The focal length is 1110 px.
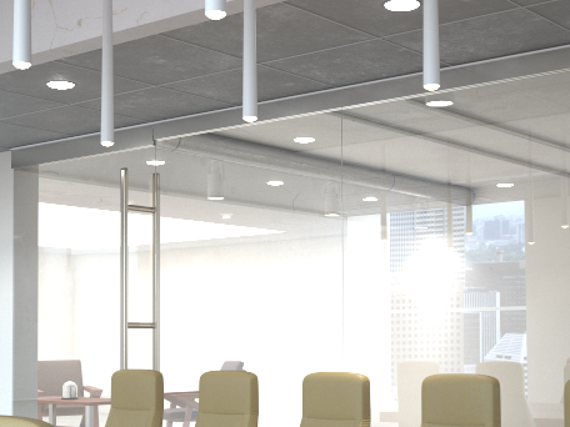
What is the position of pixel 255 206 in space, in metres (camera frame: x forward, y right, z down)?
(8.94, -0.24, -0.05)

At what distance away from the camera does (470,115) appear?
25.5ft

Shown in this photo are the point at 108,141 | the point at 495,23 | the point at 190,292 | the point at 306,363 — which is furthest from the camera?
the point at 190,292

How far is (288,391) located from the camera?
28.1 feet

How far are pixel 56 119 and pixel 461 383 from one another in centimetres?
517

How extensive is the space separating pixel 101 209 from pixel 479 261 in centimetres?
392

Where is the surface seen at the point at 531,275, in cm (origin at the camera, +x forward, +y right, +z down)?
(736, 164, 41)

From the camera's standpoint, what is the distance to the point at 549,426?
7.18 m

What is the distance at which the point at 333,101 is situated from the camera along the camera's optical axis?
851 cm

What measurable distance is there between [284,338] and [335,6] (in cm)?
307

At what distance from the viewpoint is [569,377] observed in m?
7.12

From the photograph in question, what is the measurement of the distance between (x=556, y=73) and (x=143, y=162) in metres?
3.91

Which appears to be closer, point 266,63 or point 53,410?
point 266,63

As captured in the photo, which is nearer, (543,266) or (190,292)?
(543,266)

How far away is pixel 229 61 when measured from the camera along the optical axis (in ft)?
25.3

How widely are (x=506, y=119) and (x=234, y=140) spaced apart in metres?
2.48

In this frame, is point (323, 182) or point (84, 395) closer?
point (323, 182)

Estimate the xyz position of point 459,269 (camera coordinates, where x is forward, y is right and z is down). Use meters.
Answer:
(7.71, 1.21, 0.39)

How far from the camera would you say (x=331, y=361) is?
8.32 metres

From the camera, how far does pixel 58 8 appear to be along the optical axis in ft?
23.9

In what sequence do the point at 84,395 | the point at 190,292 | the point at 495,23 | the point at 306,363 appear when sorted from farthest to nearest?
the point at 84,395
the point at 190,292
the point at 306,363
the point at 495,23

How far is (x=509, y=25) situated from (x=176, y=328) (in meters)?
4.00

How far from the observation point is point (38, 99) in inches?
347
